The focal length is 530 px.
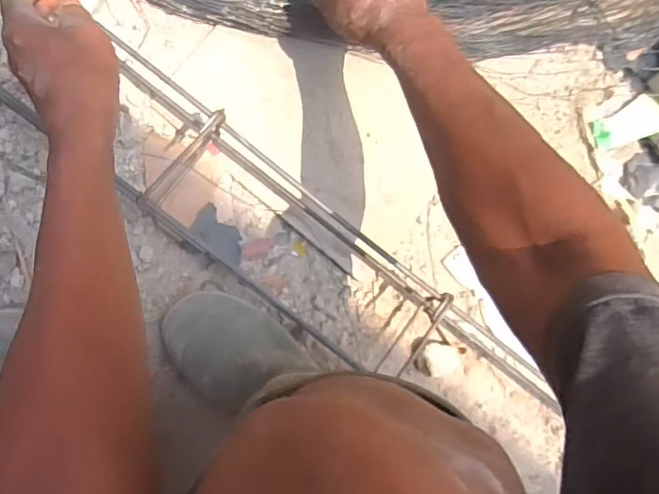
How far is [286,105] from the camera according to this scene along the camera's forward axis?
602mm

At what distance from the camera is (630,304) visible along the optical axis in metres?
0.28

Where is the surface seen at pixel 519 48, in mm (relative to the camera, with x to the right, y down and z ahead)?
(222, -239, 664)

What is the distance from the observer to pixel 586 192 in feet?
1.13

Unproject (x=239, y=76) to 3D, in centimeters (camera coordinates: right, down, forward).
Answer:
(-10.6, -19.7, 59.7)

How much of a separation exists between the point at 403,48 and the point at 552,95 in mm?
324

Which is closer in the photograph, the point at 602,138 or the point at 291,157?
the point at 291,157

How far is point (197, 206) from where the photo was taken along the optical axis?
562 millimetres

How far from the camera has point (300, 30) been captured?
595mm

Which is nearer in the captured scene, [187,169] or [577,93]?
[187,169]

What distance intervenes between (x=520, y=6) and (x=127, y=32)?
0.46m

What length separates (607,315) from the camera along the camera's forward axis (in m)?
0.28

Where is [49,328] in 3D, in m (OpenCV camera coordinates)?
(-0.146, 0.043, 0.262)

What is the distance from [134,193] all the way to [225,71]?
205mm

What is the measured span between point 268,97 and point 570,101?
1.221 ft

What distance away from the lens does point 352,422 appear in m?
0.14

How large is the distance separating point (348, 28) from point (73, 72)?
9.73 inches

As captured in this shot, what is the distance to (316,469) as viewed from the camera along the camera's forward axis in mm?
128

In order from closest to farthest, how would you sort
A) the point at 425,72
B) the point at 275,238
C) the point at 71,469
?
the point at 71,469, the point at 425,72, the point at 275,238

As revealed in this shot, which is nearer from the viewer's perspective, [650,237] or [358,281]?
[358,281]

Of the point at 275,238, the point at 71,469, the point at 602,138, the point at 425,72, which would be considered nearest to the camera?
the point at 71,469

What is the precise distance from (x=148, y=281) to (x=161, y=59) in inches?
9.79

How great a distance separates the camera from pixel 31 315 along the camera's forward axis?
269mm
